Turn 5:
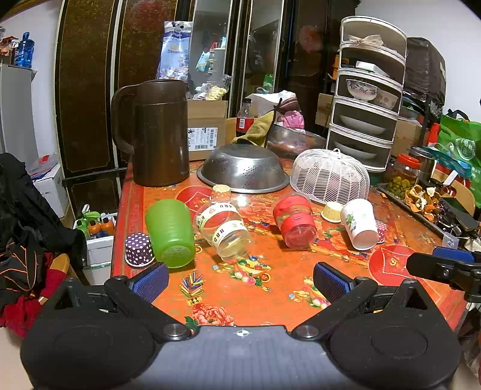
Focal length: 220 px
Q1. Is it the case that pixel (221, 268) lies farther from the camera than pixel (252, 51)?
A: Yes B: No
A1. B

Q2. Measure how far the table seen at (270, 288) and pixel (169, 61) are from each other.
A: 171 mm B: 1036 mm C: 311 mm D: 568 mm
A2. B

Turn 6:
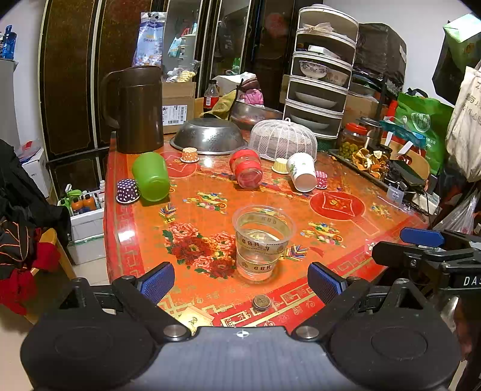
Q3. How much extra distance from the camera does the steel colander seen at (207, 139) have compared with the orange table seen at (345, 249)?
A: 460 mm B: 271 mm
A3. B

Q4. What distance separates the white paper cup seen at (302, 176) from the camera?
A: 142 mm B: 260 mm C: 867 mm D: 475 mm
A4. D

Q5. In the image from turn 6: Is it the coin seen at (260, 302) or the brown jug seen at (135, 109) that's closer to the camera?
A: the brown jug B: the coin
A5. B

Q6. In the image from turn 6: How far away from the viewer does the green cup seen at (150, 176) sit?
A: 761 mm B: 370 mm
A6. B

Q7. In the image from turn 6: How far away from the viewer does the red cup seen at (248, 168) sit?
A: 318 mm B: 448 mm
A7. B

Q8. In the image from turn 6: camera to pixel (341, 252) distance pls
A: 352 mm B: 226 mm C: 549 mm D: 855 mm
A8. A

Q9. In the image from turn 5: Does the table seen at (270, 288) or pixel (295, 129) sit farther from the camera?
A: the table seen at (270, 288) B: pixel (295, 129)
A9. B

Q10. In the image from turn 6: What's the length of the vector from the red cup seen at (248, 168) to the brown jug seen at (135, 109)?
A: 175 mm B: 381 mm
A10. B

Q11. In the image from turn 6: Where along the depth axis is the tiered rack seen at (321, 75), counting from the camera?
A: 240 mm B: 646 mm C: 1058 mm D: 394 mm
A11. B

